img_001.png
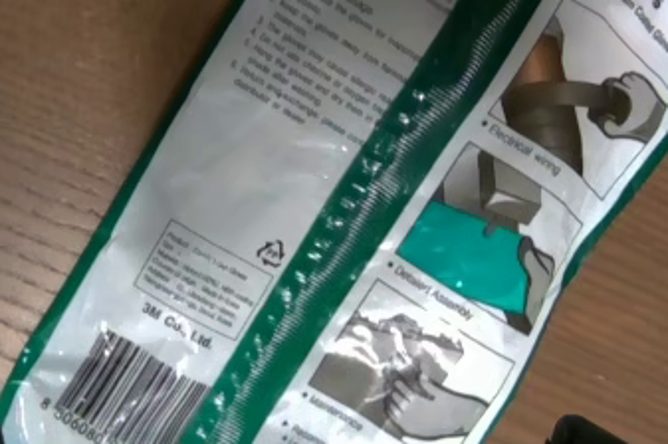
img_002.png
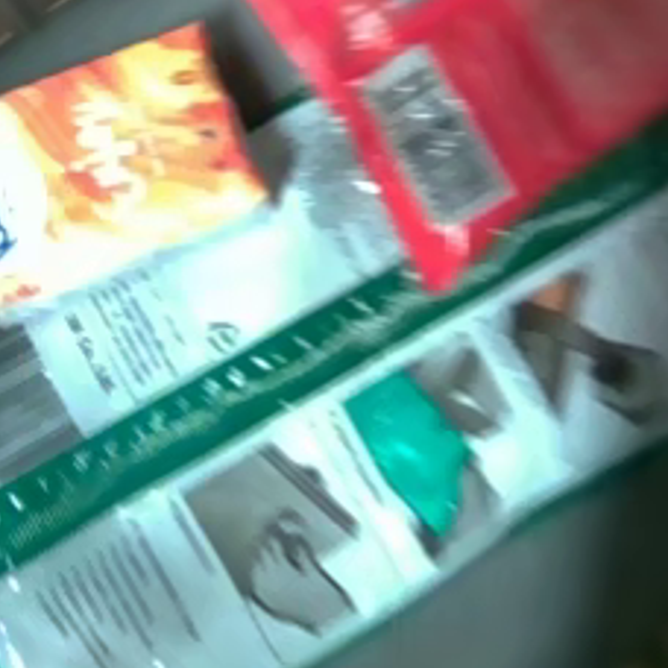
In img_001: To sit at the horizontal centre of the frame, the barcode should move right.
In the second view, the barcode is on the right.
